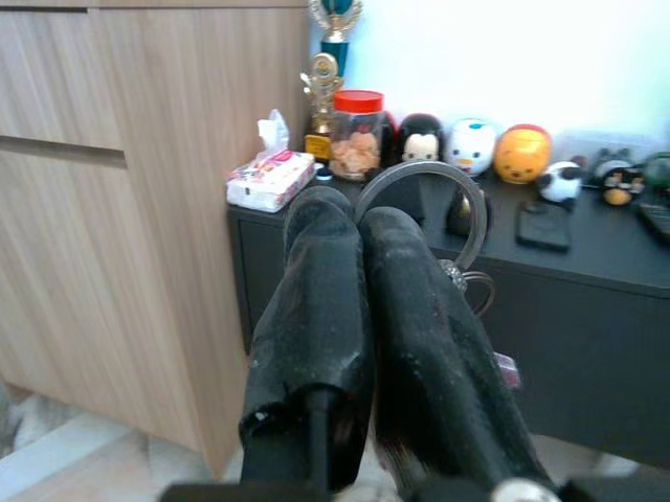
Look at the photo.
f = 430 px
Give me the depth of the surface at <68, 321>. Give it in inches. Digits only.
29.7

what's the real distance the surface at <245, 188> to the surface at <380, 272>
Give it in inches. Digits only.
26.0

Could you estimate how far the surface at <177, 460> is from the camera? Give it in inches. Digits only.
36.4

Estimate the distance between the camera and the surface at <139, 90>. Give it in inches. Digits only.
20.4

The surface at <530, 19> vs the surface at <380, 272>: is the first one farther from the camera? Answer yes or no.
yes

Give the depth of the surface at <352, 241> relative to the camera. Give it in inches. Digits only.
2.9

